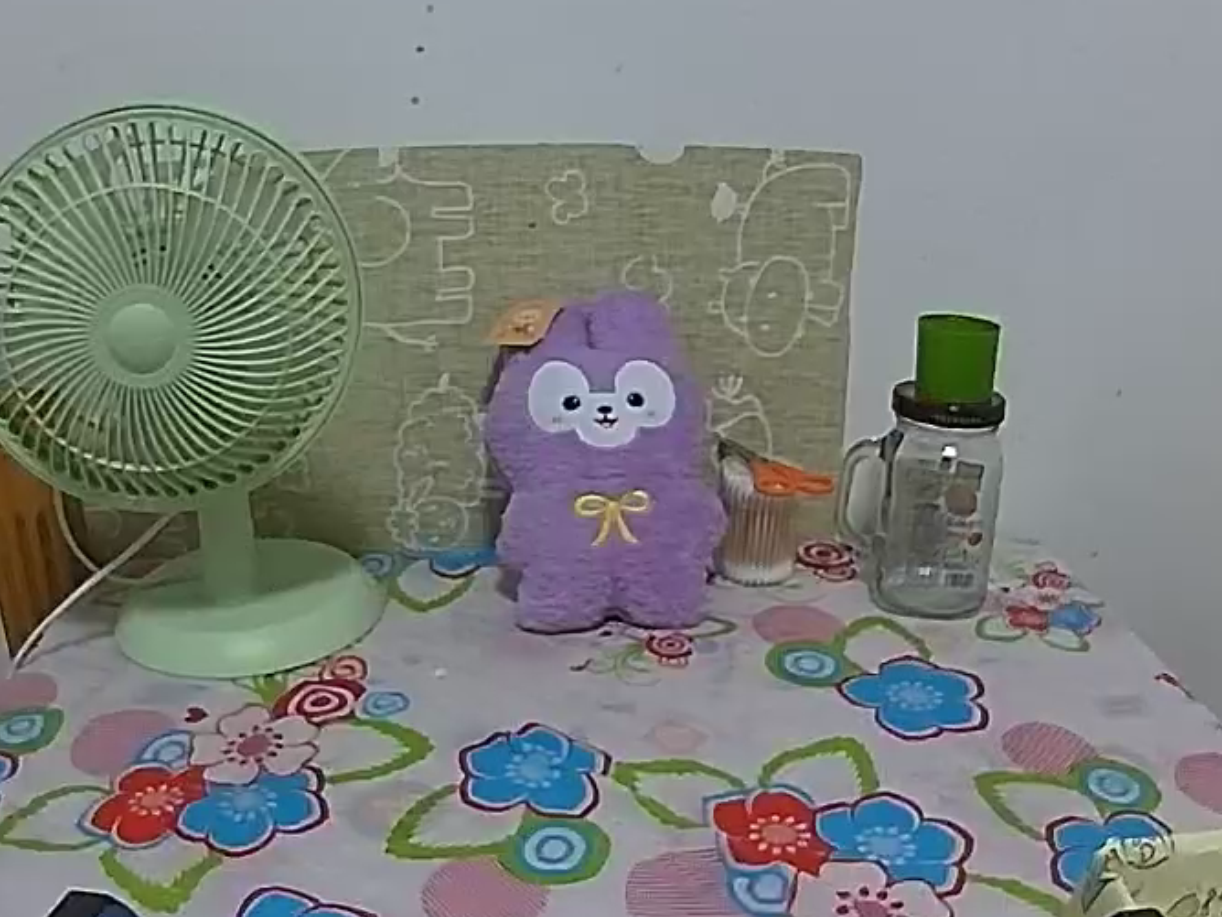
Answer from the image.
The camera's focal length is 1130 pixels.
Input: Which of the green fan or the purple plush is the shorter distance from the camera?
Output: Going with the green fan.
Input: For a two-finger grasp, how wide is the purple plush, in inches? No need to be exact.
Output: About 5 inches, judging by the image.
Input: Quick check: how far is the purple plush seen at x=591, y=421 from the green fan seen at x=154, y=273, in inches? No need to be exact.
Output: About 11 inches, straight-line.
